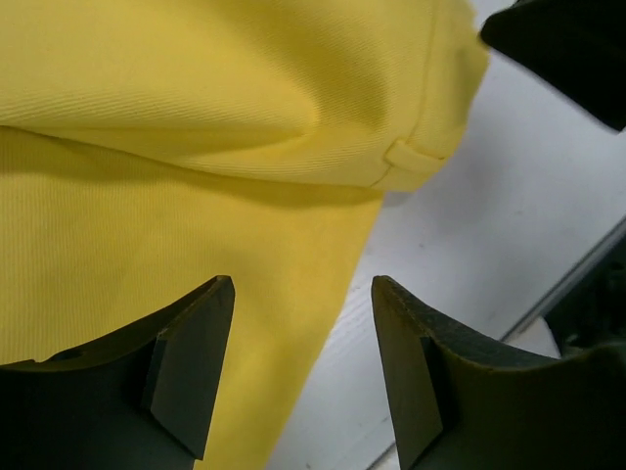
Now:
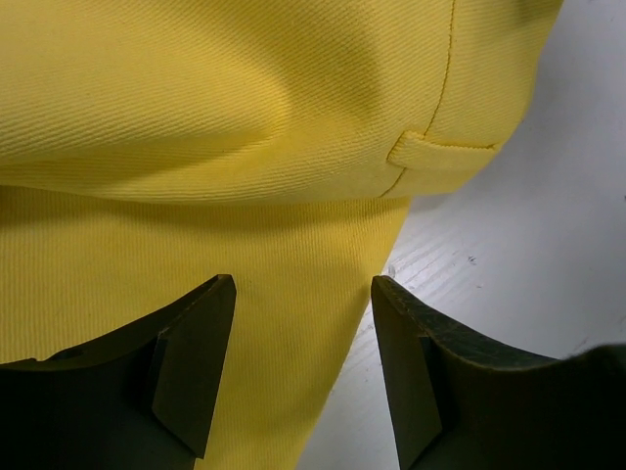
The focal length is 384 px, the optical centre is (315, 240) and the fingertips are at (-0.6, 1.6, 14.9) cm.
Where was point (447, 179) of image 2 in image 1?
[413, 179]
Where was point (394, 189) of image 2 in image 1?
[381, 181]
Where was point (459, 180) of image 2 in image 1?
[419, 181]
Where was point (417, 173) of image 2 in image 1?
[397, 170]
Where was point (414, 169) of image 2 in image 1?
[396, 167]
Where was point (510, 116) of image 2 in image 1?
[454, 139]
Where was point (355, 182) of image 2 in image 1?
[359, 171]
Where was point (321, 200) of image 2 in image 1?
[330, 183]
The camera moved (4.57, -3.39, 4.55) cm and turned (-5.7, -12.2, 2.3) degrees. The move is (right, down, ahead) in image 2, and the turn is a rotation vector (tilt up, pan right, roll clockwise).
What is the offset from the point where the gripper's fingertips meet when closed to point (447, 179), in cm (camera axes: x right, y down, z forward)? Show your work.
In image 1: (413, 179)
Lens distortion: small
With the camera's turn undone = (413, 179) rotated by (5.7, 12.2, -2.3) degrees = (506, 126)
Disparity in x = 506 - 447 = 59 px
Pixels from centre = 506 - 315 = 191 px
Depth = (focal length * move right - pixels from centre * move ahead) / disparity = (384 * 4.57 - 191 * 4.55) / 59 = (1754.88 - 869.05) / 59 = 885.83 / 59 = 15.0 cm
Right of the camera = (x - centre x) * depth / focal length = (447 - 315) * 15.0 / 384 = 5.2 cm
Down from the camera = (y - centre y) * depth / focal length = (179 - 240) * 15.0 / 384 = -2.4 cm
From the fingertips = (right, down, depth) - fingertips = (5.2, -2.4, 15.0) - (-0.6, 1.6, 14.9) = (5.8, -4.0, 0.1) cm
Between the fingers? no
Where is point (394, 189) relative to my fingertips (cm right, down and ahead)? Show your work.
In image 1: (381, 181)
Lens distortion: small
With the camera's turn undone = (381, 181) rotated by (5.7, 12.2, -2.3) degrees = (469, 131)
Disparity in x = 469 - 394 = 75 px
Pixels from centre = 469 - 315 = 154 px
Depth = (focal length * move right - pixels from centre * move ahead) / disparity = (384 * 4.57 - 154 * 4.55) / 75 = (1754.88 - 700.7) / 75 = 1054.18 / 75 = 14.1 cm
Right of the camera = (x - centre x) * depth / focal length = (394 - 315) * 14.1 / 384 = 2.9 cm
Down from the camera = (y - centre y) * depth / focal length = (189 - 240) * 14.1 / 384 = -1.9 cm
From the fingertips = (right, down, depth) - fingertips = (2.9, -1.9, 14.1) - (-0.6, 1.6, 14.9) = (3.5, -3.5, -0.8) cm
Between the fingers? no
